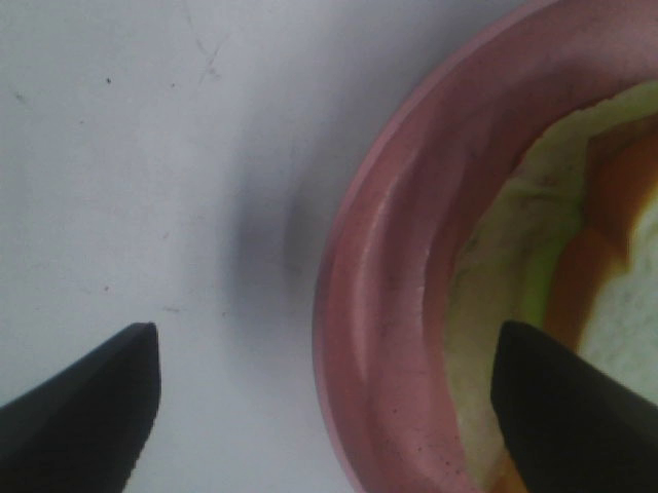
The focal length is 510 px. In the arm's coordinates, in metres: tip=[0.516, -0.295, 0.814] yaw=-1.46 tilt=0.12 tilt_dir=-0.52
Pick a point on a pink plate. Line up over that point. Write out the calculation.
Pink plate: pixel (391, 289)
Where the gripper would land: (313, 269)
Offset right in the picture ≈ 0.027 m
Offset up in the picture ≈ -0.005 m
Picture right, in the arm's axes = (cos(yaw), sin(yaw)) = (cos(-1.46), sin(-1.46)) = (0.111, -0.994)
Picture up, in the arm's axes = (-sin(yaw), cos(yaw)) = (0.994, 0.111)
Move = offset right × picture right + offset up × picture up = 0.027 × (0.111, -0.994) + (-0.005) × (0.994, 0.111) = (-0.002, -0.027) m
New position = tip + move = (0.516, -0.295) + (-0.002, -0.027) = (0.514, -0.322) m
Distance to move = √((-0.002)² + (-0.027)²) = 0.027 m
Already lined up (within 0.02 m)? 0.027 ≥ 0.02, so no
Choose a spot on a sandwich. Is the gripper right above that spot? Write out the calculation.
Sandwich: pixel (617, 216)
Where the gripper would land: (313, 269)
Offset right in the picture ≈ 0.078 m
Offset up in the picture ≈ 0.030 m
Picture right, in the arm's axes = (cos(yaw), sin(yaw)) = (cos(-1.46), sin(-1.46)) = (0.111, -0.994)
Picture up, in the arm's axes = (-sin(yaw), cos(yaw)) = (0.994, 0.111)
Move = offset right × picture right + offset up × picture up = 0.078 × (0.111, -0.994) + 0.030 × (0.994, 0.111) = (0.038, -0.074) m
New position = tip + move = (0.516, -0.295) + (0.038, -0.074) = (0.554, -0.369) m
Distance to move = √(0.038² + (-0.074)²) = 0.083 m
Lined up (within 0.02 m)? 0.083 ≥ 0.02, so no
